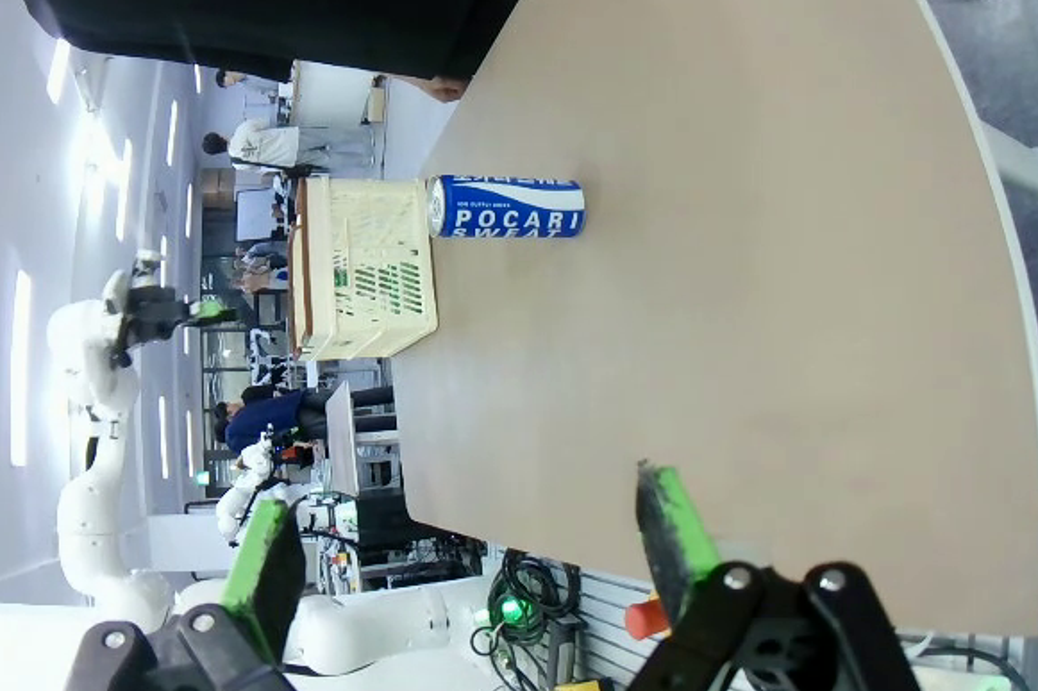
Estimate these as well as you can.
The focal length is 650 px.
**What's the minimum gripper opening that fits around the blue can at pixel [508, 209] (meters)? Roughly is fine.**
0.05 meters

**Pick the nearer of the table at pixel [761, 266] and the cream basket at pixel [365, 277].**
The table

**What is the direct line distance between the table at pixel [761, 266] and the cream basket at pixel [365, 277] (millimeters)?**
672 millimeters

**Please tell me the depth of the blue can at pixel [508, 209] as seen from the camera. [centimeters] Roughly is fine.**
51 centimeters

